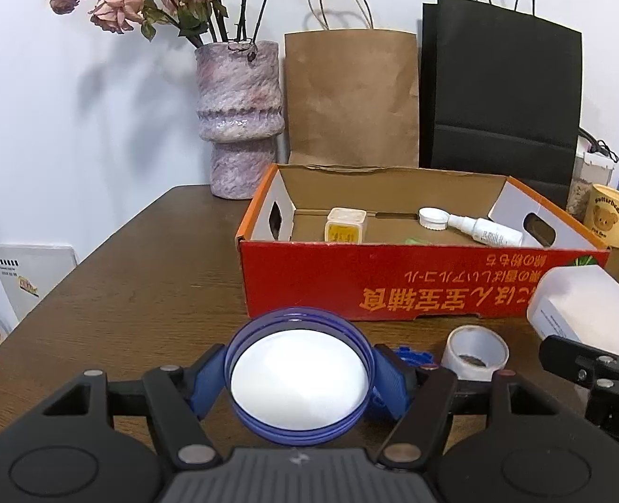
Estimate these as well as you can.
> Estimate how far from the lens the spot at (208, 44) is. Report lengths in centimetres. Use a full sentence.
Looking through the camera, the spot at (208, 44) is about 42.4 centimetres away.
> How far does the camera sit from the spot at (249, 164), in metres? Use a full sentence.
Looking through the camera, the spot at (249, 164) is about 0.524 metres away.
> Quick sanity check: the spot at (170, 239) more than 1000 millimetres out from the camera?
No.
